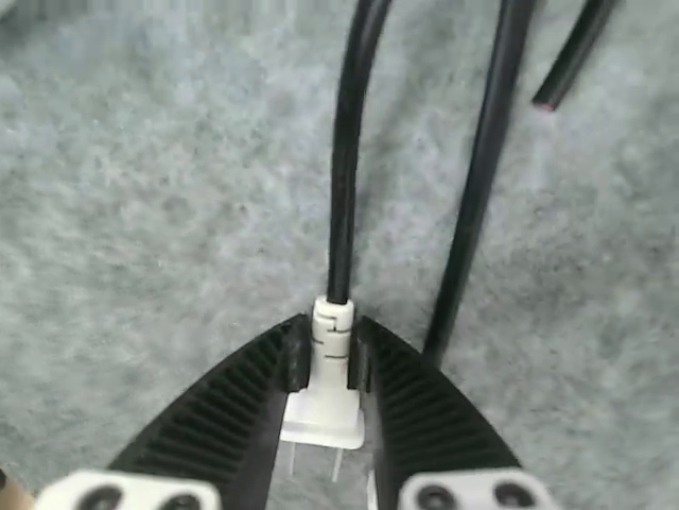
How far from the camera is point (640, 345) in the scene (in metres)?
0.142

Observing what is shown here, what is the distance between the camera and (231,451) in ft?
0.281

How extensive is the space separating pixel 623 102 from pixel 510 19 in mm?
35

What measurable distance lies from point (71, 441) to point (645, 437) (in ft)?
0.617

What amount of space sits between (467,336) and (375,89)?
74 millimetres

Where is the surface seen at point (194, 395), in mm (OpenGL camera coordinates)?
(-28, -29, -97)

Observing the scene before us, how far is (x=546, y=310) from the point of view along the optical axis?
13.6 centimetres

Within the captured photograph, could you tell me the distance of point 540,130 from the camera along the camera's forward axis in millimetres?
115

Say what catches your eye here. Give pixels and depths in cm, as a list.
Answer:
- white two-prong plug (324,409): 13.6 cm
- grey felt-like mat (138,213): 12.4 cm

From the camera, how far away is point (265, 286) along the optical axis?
134mm

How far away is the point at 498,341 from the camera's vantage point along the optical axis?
0.140 m

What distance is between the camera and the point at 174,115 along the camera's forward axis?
0.370 ft

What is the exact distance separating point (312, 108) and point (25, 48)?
64mm

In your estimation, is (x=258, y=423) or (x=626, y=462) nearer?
(x=258, y=423)

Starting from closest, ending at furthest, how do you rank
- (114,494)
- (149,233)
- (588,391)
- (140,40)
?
1. (114,494)
2. (140,40)
3. (149,233)
4. (588,391)

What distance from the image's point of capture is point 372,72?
0.360ft

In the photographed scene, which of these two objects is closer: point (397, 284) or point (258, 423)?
point (258, 423)

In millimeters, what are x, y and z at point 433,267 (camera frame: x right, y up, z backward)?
(27, -4, -131)
